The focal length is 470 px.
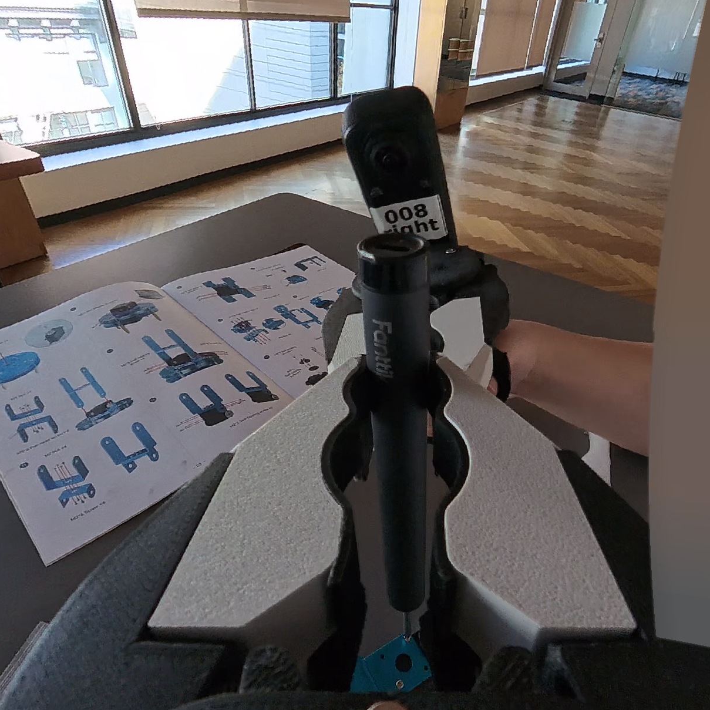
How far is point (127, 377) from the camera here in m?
0.435

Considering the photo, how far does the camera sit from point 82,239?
3.138 metres

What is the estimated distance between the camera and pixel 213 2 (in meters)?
3.957

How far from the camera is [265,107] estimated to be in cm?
481.6

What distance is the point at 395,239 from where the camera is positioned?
0.113 meters

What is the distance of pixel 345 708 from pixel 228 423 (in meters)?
0.354

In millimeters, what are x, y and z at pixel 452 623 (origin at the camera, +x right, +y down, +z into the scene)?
(17, 44, 72)

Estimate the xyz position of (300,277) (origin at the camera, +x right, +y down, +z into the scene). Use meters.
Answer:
(-0.060, -0.090, 0.619)

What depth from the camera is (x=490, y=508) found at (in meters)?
0.077

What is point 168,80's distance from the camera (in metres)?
3.981

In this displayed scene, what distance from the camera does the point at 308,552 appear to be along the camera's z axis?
7.3cm

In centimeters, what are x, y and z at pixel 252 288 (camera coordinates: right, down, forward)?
(-11.3, -7.3, 59.2)

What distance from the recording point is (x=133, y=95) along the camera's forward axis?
380.9 centimetres

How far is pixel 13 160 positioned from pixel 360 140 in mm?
1222
